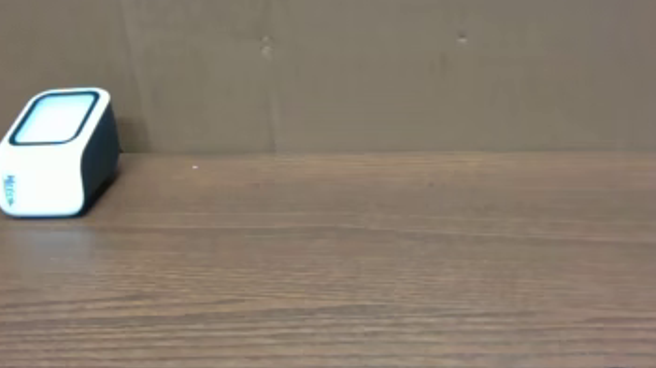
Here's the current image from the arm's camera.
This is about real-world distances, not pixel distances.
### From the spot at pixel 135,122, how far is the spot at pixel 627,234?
50.3 centimetres

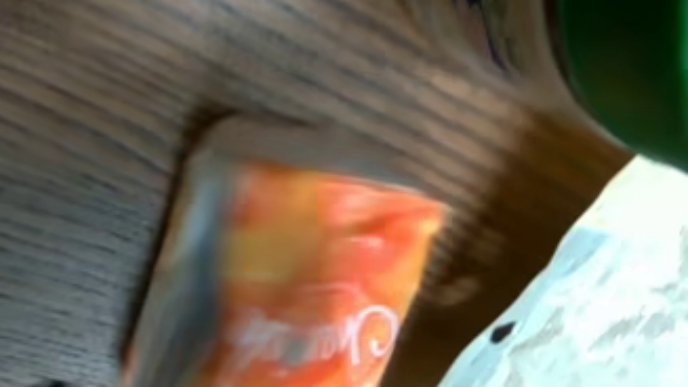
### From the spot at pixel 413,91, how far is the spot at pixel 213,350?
7.3 centimetres

